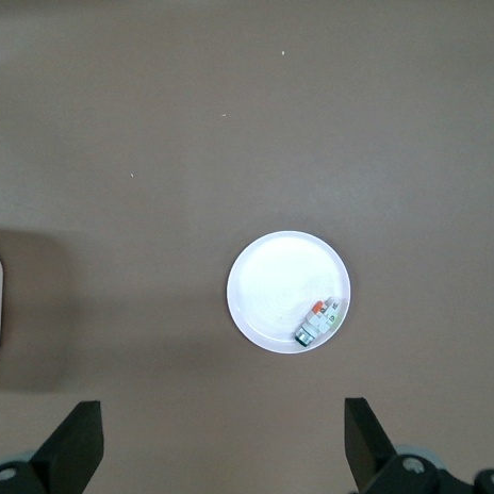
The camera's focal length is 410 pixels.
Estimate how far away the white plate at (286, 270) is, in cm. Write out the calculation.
Actual size ≈ 18.4 cm
Opposite edges: (227, 292), (349, 292)
Size in the image = 349 − 227 = 122 px
Distance from the camera = focal length × actual size ÷ size in the image = 410 × 18.4 ÷ 122 = 61.8 cm
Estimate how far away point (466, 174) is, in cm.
61.8
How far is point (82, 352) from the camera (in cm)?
64.3
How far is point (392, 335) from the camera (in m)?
0.631
